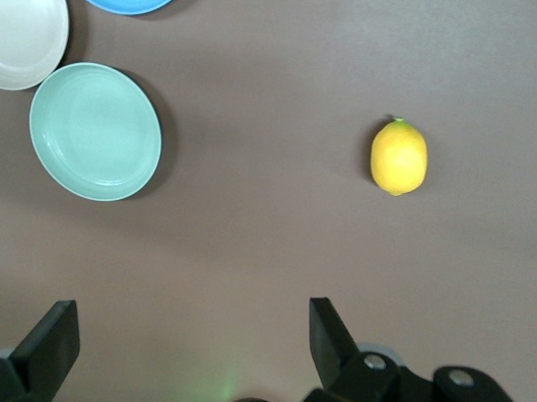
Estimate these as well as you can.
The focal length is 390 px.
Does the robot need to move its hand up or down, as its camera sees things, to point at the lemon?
up
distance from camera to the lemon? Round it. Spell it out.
forty-four centimetres
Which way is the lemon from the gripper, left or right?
right
